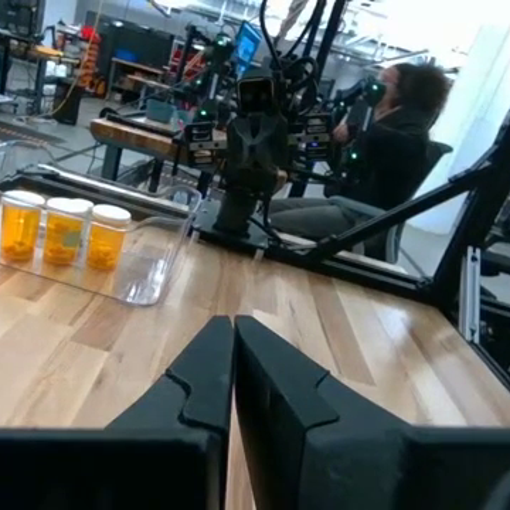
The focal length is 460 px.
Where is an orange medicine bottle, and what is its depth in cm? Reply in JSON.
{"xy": [21, 203], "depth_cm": 49.6}
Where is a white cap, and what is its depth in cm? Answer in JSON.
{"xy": [111, 214], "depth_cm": 53.7}
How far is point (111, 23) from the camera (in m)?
4.924
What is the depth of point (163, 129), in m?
1.928
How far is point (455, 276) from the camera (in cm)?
73.2
